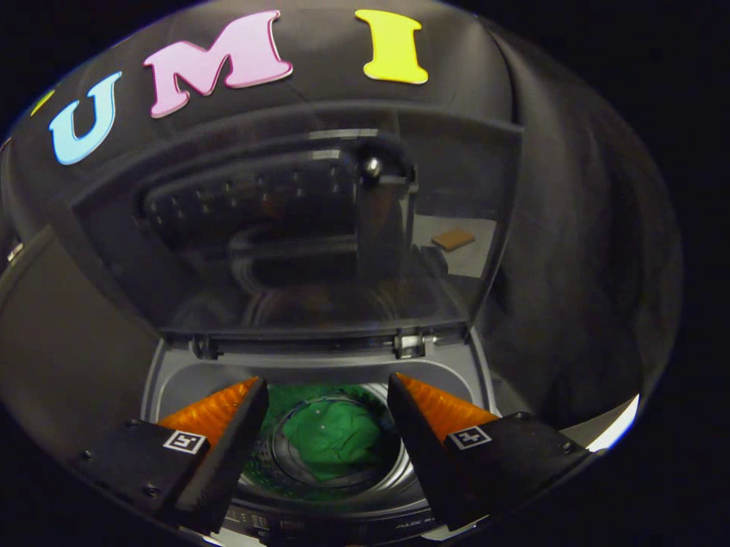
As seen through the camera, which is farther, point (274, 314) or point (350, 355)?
point (350, 355)

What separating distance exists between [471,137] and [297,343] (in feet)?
0.97

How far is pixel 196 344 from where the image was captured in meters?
0.25

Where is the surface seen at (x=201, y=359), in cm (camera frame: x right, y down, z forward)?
(-20.7, 12.9, 24.5)

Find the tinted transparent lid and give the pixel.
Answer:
(291, 227)

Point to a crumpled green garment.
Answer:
[334, 441]

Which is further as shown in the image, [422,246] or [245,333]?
[245,333]

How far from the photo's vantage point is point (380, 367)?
258 mm

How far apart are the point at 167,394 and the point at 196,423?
0.24m

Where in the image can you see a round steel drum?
[394, 475]

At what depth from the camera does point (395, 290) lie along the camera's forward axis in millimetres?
228

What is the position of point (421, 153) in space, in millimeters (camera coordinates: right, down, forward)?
(42, -93, 146)

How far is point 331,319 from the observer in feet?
0.81

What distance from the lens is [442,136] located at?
138 millimetres

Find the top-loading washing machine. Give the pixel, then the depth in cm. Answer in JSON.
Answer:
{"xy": [306, 365], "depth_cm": 25.2}

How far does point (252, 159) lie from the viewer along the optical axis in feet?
0.44

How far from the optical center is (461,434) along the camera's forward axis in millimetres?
70

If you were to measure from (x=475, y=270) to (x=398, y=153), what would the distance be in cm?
14.5

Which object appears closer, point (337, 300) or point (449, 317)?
point (337, 300)

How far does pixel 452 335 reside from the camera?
0.946 ft

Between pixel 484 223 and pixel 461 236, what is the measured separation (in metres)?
0.03
